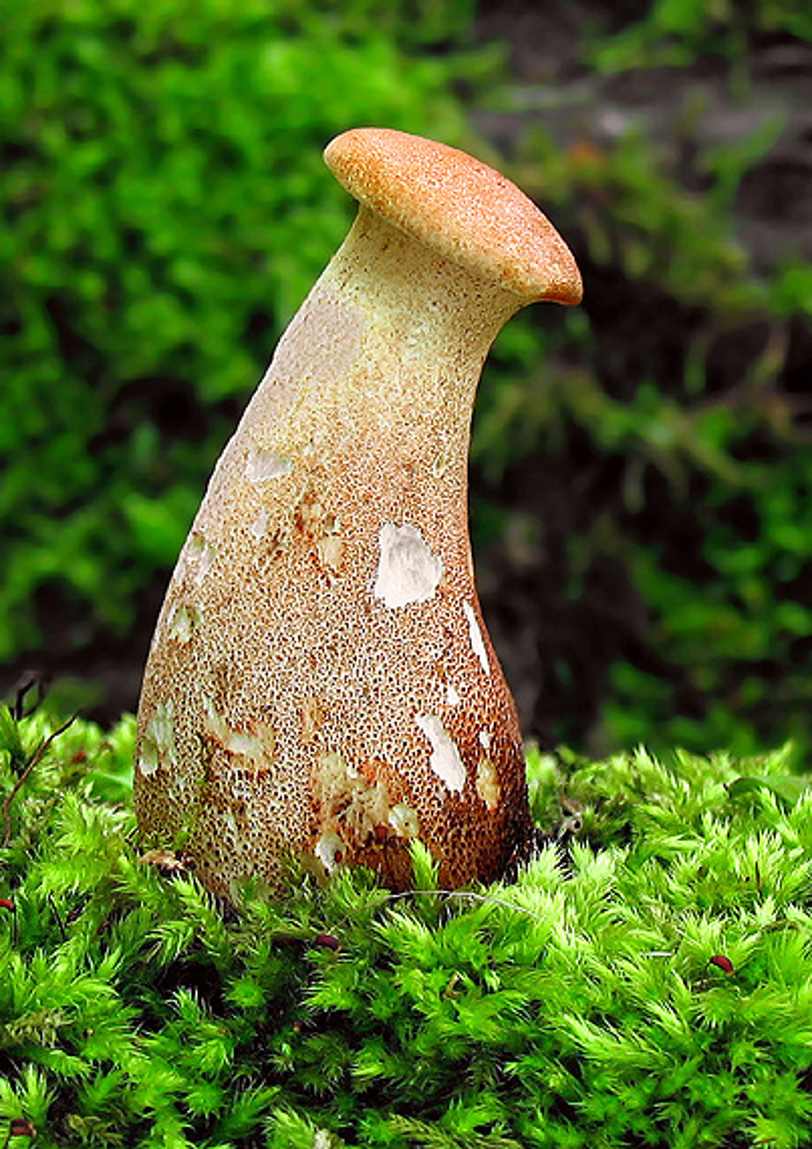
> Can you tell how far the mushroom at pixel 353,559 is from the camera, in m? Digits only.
0.234
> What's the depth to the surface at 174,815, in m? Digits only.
0.240
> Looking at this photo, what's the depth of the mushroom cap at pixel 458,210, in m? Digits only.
0.224
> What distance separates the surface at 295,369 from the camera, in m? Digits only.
0.237
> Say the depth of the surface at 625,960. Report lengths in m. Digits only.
0.223
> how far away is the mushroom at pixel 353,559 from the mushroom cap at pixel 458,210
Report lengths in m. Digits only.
0.044
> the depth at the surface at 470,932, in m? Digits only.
0.225
